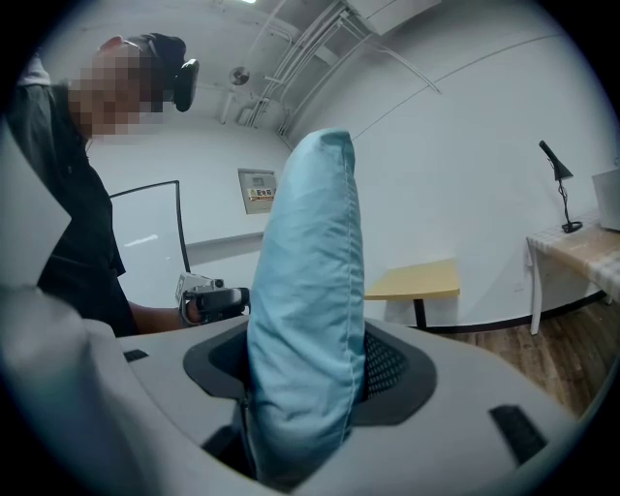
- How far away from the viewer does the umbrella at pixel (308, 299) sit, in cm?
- 6.0 centimetres
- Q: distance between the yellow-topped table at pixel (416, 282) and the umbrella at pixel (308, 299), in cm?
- 102.3 centimetres
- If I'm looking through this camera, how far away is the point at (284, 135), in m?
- 1.933 metres
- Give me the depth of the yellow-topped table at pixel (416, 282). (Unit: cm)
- 80.1 centimetres
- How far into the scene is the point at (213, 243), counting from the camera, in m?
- 1.174 metres
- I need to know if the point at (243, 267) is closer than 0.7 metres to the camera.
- No
